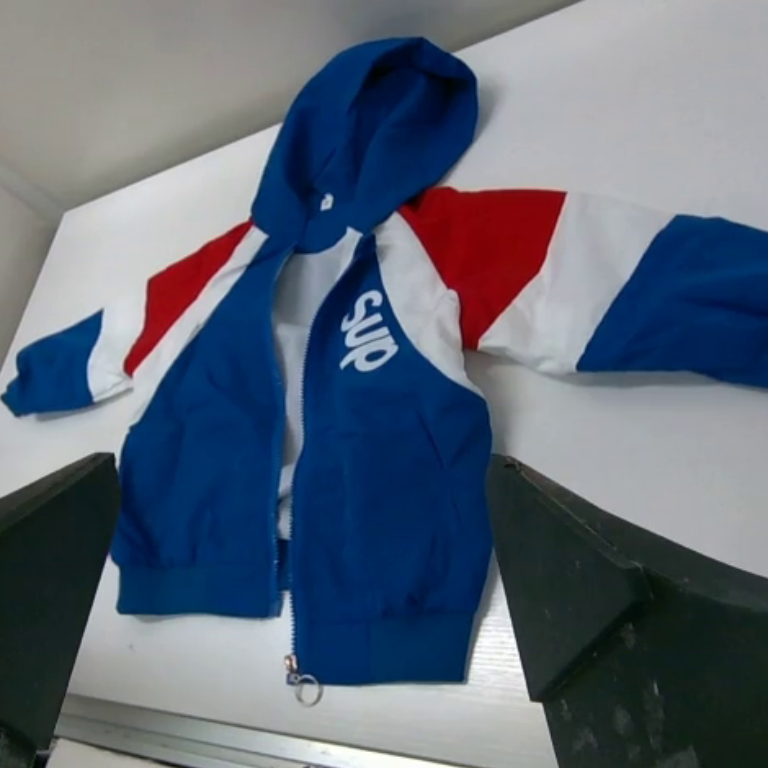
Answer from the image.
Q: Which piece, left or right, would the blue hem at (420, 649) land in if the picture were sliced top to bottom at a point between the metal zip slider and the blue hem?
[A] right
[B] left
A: [A] right
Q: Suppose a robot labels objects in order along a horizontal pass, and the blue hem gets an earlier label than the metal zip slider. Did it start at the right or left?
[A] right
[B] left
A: [A] right
